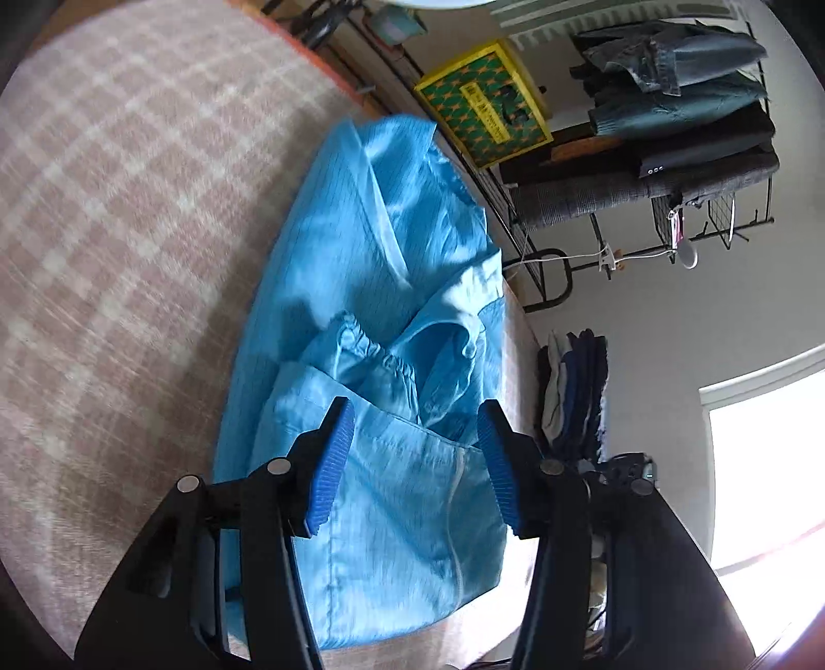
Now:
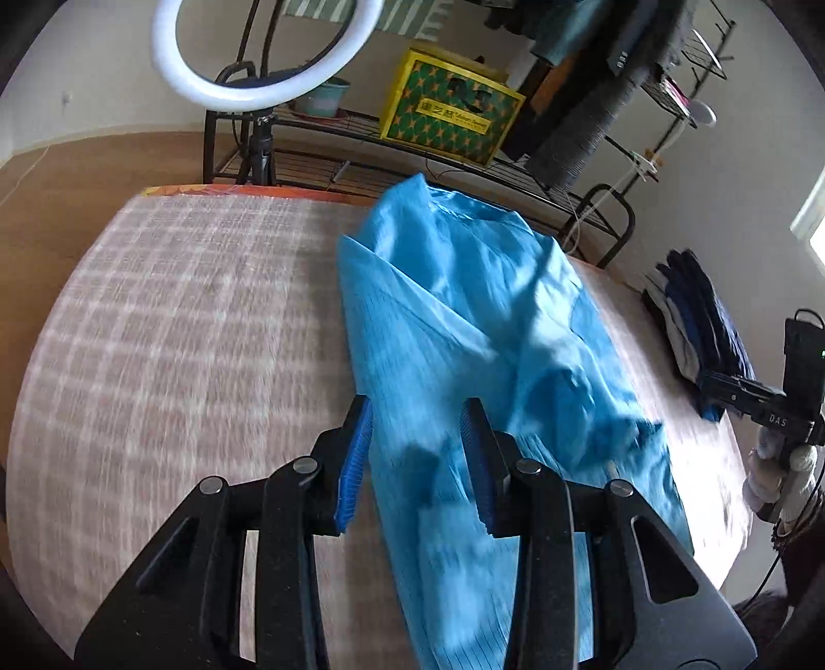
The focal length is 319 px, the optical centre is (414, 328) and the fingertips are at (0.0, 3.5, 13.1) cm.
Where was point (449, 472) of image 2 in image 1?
[332, 346]
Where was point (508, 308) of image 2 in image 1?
[435, 267]
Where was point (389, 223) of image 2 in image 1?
[387, 136]
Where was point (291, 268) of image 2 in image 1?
[286, 115]
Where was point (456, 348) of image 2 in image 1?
[380, 260]
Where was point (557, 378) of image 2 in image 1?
[450, 335]
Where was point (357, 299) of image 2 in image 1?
[328, 167]
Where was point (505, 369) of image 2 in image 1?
[410, 304]
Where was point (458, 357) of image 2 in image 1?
[377, 268]
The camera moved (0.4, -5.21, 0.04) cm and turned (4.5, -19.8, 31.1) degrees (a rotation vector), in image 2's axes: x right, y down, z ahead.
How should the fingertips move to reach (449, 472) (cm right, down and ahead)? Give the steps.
Same point in image 1: (332, 346)
Lens distortion: too large to triangulate
Depth by eye ≈ 18.3 cm
Right of the camera ≈ 2.2 cm
Down from the camera ≈ 8.9 cm
Offset = (right, down, depth) − fingertips = (2.2, 8.9, 18.3) − (0.0, 3.5, 13.1) = (2.2, 5.4, 5.2) cm
Is that point where the fingertips would close? no
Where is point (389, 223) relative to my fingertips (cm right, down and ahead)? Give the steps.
Same point in image 1: (387, 136)
Lens distortion: too large to triangulate
Depth by eye ≈ 30.2 cm
Right of the camera ≈ -2.5 cm
Down from the camera ≈ -10.3 cm
Offset = (right, down, depth) − fingertips = (-2.5, -10.3, 30.2) − (0.0, 3.5, 13.1) = (-2.5, -13.8, 17.1) cm
Is that point where the fingertips would close? no
